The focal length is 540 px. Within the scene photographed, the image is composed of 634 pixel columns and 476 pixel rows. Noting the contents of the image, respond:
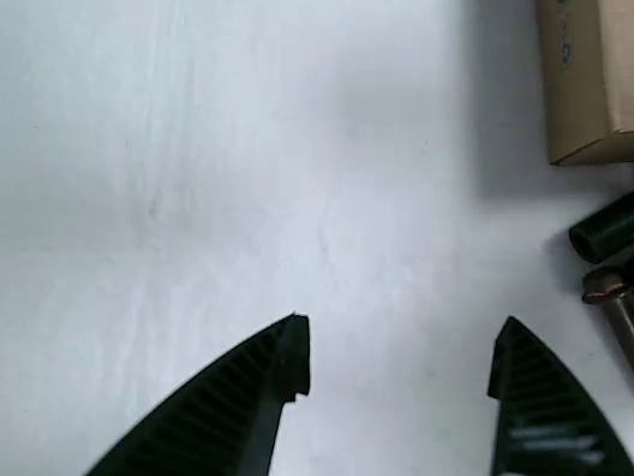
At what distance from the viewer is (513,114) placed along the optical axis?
0.740 feet

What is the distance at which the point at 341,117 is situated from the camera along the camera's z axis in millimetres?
227

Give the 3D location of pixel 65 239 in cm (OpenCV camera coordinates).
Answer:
(-10.4, 0.1, 22.9)

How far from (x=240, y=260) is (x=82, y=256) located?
6.6 centimetres

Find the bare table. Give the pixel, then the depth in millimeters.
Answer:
(193,147), 229 millimeters

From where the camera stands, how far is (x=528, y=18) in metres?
0.227

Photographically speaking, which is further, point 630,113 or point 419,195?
point 419,195

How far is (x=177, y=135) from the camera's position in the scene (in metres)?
0.229

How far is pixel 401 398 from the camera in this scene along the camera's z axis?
224mm

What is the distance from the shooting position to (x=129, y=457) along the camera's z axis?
8.6 cm

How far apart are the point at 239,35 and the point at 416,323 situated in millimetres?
140

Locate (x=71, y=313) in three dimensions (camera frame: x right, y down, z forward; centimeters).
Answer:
(-10.2, 3.1, 22.8)

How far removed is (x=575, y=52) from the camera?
19.5cm

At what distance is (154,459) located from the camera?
0.280ft

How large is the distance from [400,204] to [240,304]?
0.078 metres

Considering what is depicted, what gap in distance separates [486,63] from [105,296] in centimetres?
18.5

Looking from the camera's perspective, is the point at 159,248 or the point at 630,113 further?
the point at 159,248

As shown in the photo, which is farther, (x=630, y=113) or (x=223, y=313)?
(x=223, y=313)
